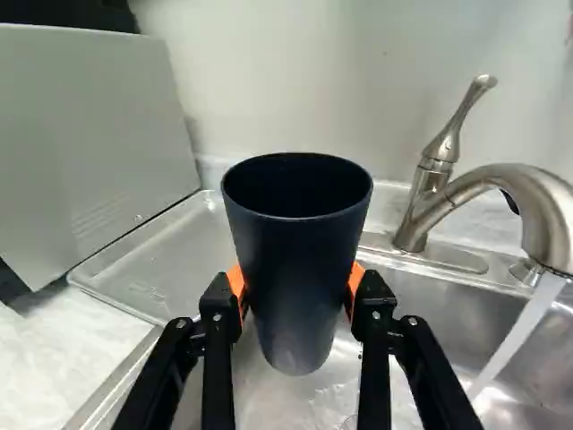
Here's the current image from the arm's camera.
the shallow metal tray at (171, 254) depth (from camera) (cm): 37.3
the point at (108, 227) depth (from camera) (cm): 34.6
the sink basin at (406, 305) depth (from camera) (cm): 37.8
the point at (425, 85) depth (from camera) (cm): 33.9
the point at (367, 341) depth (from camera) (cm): 10.8
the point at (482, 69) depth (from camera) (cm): 30.7
